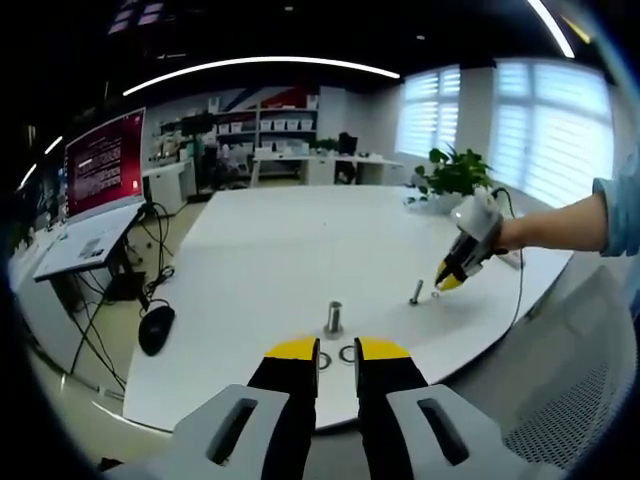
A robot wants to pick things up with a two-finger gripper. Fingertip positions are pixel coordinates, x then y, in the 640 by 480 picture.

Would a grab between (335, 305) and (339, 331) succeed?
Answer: Yes

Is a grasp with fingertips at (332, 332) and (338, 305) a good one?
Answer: Yes

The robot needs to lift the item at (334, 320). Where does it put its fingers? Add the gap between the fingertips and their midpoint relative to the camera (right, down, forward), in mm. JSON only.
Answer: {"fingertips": [[318, 314], [350, 321]], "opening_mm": 53, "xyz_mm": [2, 118, 325]}

